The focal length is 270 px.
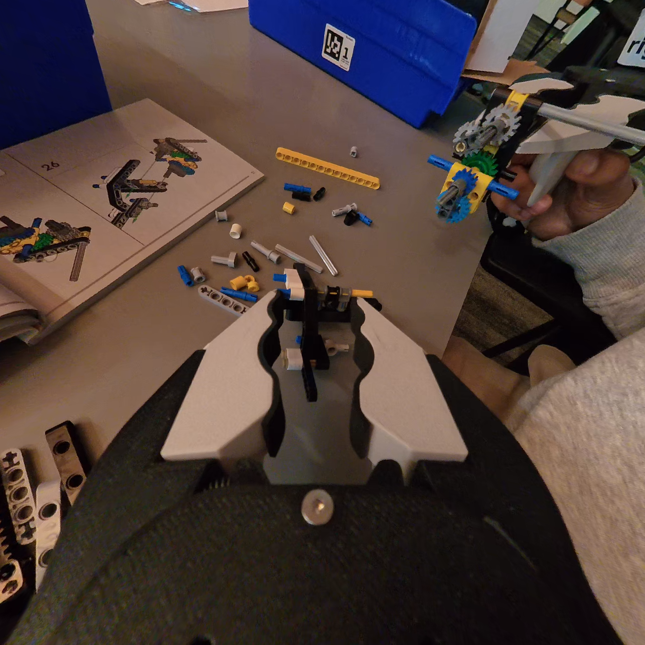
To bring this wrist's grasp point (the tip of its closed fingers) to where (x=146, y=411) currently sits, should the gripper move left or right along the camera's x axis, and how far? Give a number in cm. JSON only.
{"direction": "left", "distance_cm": 4.7}

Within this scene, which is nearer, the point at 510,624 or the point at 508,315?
the point at 510,624

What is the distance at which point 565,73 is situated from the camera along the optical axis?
0.197m

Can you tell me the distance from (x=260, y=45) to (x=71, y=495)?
1.576ft

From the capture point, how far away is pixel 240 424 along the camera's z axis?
0.069 metres

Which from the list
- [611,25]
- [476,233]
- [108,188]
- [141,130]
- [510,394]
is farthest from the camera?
[611,25]

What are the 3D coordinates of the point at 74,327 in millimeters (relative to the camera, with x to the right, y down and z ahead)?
(-136, 3, 148)

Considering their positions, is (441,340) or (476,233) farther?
(476,233)

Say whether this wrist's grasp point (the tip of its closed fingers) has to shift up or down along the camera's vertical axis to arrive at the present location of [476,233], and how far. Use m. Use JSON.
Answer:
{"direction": "up", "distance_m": 0.078}

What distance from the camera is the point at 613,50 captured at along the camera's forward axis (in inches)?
42.92

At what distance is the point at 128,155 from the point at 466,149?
0.774 feet

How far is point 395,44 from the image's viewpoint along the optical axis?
0.294 metres

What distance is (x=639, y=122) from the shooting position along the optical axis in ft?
0.502

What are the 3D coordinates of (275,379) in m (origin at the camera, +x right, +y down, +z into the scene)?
(-0.014, 0.017, 0.083)

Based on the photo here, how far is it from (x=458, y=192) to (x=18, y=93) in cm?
27.8

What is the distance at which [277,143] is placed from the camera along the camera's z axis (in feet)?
0.867

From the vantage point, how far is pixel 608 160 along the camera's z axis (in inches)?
7.08

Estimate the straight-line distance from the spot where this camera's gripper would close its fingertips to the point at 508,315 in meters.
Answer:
1.428

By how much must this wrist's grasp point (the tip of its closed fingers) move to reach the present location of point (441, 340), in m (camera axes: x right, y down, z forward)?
(0.092, 0.029, 0.056)

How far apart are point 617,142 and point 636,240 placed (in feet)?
0.330

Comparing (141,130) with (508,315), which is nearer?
(141,130)

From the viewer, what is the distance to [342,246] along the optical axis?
0.226 metres

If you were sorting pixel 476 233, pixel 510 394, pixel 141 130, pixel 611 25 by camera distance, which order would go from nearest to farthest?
pixel 141 130 < pixel 510 394 < pixel 476 233 < pixel 611 25

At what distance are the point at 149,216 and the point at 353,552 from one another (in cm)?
21.9

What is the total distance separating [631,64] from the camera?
0.199m

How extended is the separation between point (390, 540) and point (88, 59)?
315mm

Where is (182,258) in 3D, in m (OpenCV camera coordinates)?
(-0.095, -0.043, 0.184)
